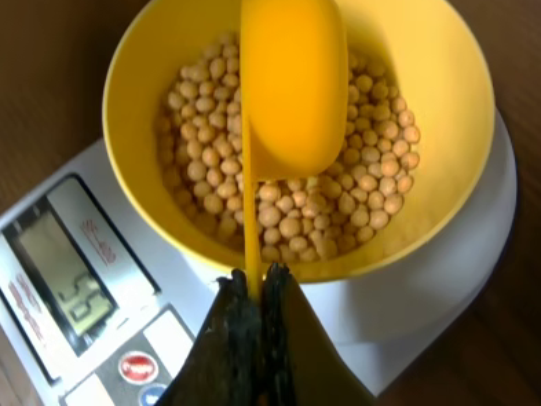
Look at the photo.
What three-part shift, in the hand's frame, reaches the pale yellow bowl @ (x=405, y=25)?
right: 0.056 meters, up: 0.048 meters, forward: 0.091 meters
Quick check: fingertips to the bright yellow scoop @ (x=295, y=50), along the approach axis, how far?
~0.051 meters
For the white scale @ (x=99, y=296), what's the left/right correction for the gripper?
left: 0.059 meters
How far does the arm still need to advance before the fingertips are even with the white scale @ (x=99, y=296)?
~0.067 meters
Which one, up or down in the camera frame, makes the tool point straight at the bright yellow scoop @ (x=295, y=50)?
up
Measure the sideways offset of the bright yellow scoop @ (x=295, y=50) from the jaws.
right: 0.013 meters
